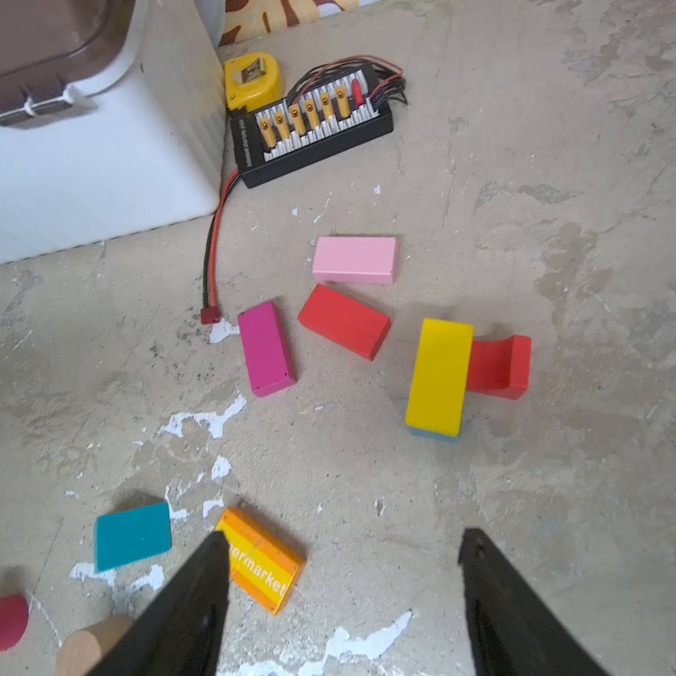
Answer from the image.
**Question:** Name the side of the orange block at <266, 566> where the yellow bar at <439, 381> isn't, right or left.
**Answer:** left

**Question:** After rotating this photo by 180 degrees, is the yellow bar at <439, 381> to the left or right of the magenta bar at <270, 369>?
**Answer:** left

